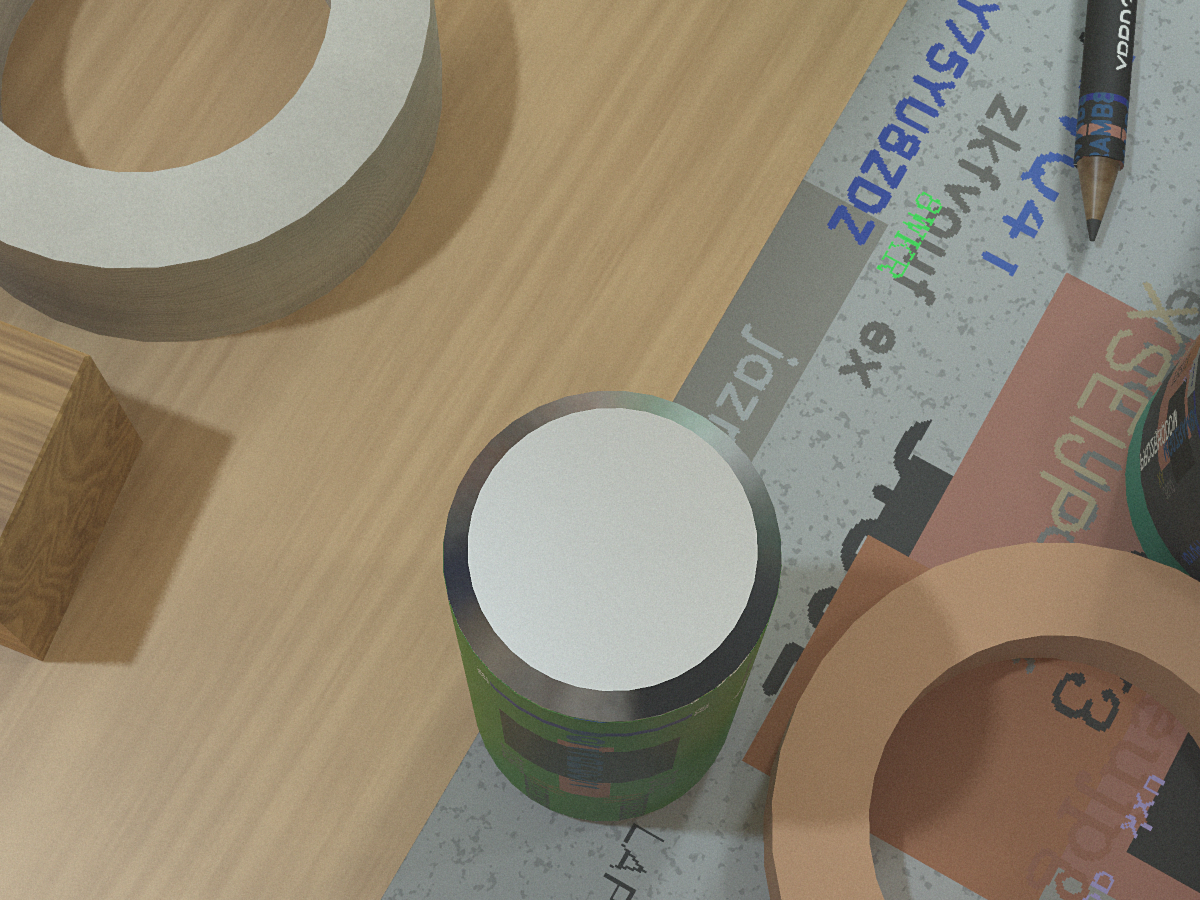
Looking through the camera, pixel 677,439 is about 16.1 inches away.
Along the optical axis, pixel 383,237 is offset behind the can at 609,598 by 6.1 inches.
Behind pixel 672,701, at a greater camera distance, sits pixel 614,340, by 6.0 inches.
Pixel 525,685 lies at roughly 15.8 inches from the camera.
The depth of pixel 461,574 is 16.0 inches.
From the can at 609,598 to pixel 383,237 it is 6.9 inches.
